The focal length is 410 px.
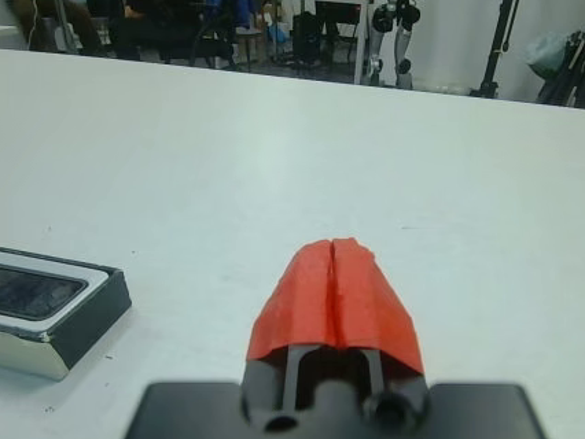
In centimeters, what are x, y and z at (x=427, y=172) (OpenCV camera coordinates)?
(11.3, -3.9, 34.3)

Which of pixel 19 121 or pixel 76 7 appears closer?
pixel 19 121

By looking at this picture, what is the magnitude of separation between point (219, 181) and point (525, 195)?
233mm

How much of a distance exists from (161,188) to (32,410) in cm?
18.8

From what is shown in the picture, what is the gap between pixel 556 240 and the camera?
0.25 metres

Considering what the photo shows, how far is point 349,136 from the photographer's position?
0.42 meters

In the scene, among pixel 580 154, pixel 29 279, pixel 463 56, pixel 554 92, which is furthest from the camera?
pixel 463 56

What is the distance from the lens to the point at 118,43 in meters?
2.32

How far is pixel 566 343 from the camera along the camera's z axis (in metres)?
0.17

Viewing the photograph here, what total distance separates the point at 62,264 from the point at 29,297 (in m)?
0.03

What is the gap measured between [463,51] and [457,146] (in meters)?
2.52

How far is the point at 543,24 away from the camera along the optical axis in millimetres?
2378

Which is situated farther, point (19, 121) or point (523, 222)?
point (19, 121)

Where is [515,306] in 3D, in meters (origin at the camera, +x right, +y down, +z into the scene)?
(0.111, 0.042, 0.191)

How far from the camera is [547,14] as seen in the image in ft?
7.73

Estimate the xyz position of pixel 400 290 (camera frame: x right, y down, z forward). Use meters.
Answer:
(0.055, 0.036, 0.203)

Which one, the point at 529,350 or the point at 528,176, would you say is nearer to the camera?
the point at 529,350

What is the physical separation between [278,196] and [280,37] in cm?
333.2

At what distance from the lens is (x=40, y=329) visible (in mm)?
154

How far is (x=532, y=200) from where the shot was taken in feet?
0.98

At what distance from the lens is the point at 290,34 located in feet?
10.99

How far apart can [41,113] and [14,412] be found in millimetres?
397

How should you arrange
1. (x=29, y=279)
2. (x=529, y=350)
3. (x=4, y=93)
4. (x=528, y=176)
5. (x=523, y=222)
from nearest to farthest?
(x=529, y=350)
(x=29, y=279)
(x=523, y=222)
(x=528, y=176)
(x=4, y=93)
